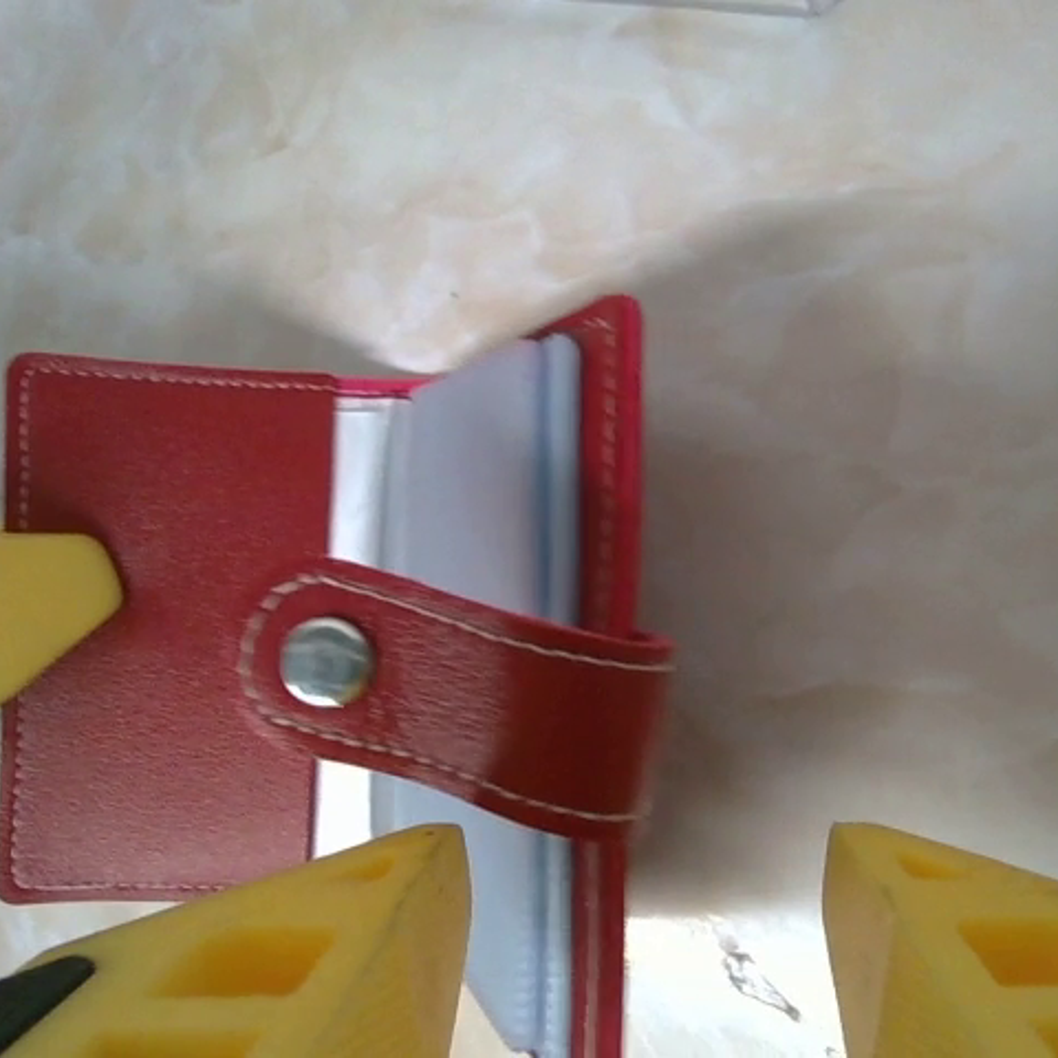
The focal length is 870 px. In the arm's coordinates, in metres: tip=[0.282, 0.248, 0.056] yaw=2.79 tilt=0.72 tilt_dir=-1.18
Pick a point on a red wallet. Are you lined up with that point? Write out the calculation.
Red wallet: pixel (159, 754)
Going straight down, the gripper lands at: (798, 782)
Error right in the picture ≈ -0.119 m
Error up in the picture ≈ -0.002 m
Picture right, in the arm's axes = (cos(yaw), sin(yaw)) = (cos(2.79), sin(2.79)) = (-0.939, 0.344)
Picture up, in the arm's axes = (-sin(yaw), cos(yaw)) = (-0.344, -0.939)
Move = error right × picture right + error up × picture up = -0.119 × (-0.939, 0.344) + (-0.002) × (-0.344, -0.939) = (0.112, -0.039) m
Goal = tip + move = (0.282, 0.248) + (0.112, -0.039) = (0.394, 0.209) m
Length of the move = √(0.112² + (-0.039)²) = 0.119 m
Lined up (within 0.02 m)? 0.119 ≥ 0.02, so no
